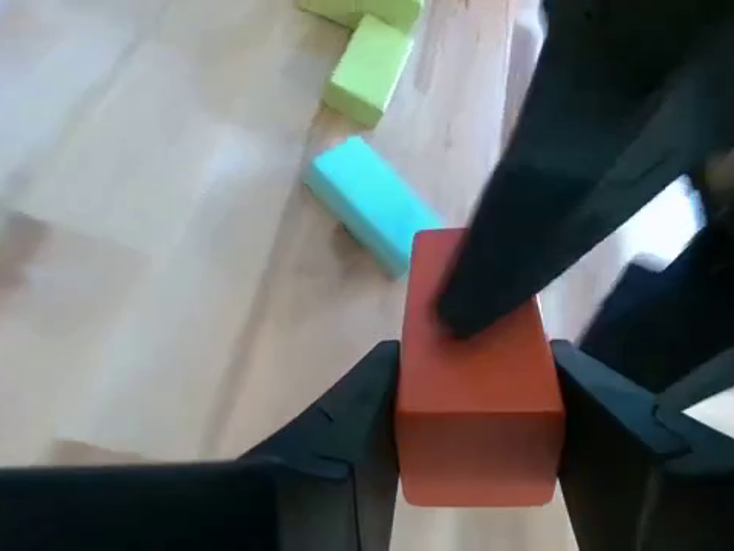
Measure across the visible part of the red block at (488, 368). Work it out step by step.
Actual size ≈ 2.7 cm
Opposite edges: (401, 368), (554, 368)
Apparent size = 554 − 401 = 153 px
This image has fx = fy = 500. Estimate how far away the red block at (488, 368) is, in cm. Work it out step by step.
Distance = focal length × actual size ÷ apparent size = 500 × 2.7 ÷ 153 = 8.8 cm
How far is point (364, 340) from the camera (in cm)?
19.8
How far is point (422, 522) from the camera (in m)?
0.179
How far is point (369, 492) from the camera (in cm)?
7.0
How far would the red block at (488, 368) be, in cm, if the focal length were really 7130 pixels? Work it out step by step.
Distance = focal length × actual size ÷ apparent size = 7130 × 2.7 ÷ 153 = 125.8 cm
